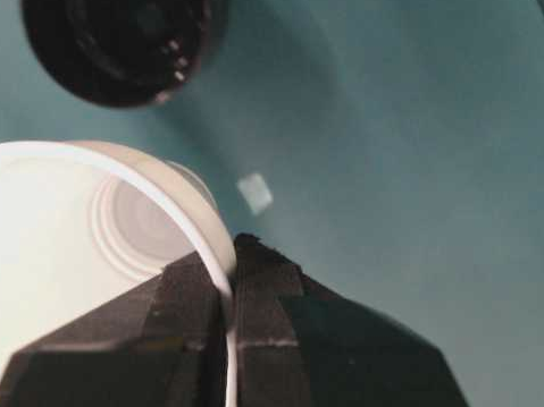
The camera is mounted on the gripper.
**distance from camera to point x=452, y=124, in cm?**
Around 33.6 centimeters.

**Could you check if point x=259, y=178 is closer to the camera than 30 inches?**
Yes.

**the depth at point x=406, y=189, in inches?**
Around 13.6 inches.

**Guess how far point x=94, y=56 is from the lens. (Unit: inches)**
Around 12.7 inches.

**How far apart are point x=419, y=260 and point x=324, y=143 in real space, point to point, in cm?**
Around 7.5 centimeters.

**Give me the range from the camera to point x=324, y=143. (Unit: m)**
Around 0.343 meters.

